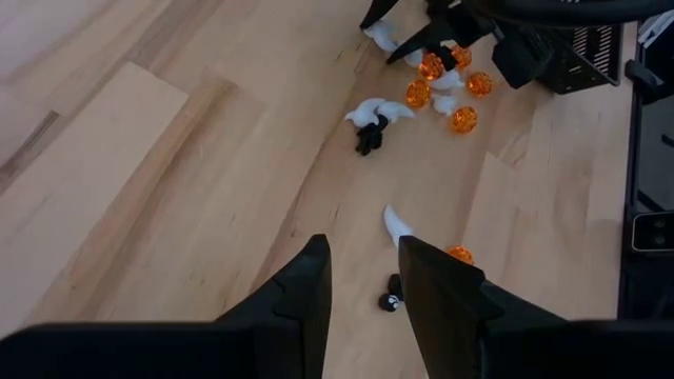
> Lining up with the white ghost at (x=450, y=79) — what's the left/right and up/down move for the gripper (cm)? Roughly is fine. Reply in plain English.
Aiming the tool tip at the white ghost at (x=450, y=79) without moving forward requires 9 cm right and 5 cm up.
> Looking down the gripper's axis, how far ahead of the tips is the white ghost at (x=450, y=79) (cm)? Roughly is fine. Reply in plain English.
For the fingertips to be even with the white ghost at (x=450, y=79), the arm must advance 23 cm.
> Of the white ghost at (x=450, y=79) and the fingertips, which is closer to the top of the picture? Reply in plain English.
The white ghost at (x=450, y=79) is closer to the top edge than the fingertips.
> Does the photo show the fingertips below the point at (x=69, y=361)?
No.
